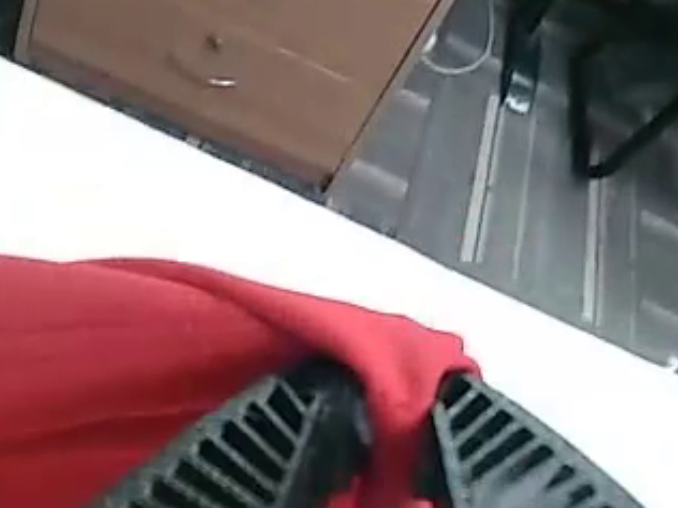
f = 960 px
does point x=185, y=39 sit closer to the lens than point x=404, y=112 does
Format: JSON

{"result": true}

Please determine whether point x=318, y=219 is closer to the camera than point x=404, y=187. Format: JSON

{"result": true}

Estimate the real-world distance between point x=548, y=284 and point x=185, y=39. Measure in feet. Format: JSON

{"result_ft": 2.3}

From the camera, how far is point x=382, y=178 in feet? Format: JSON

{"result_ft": 5.4}

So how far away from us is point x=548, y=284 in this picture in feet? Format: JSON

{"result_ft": 5.3}

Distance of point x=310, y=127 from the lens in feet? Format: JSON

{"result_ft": 5.0}

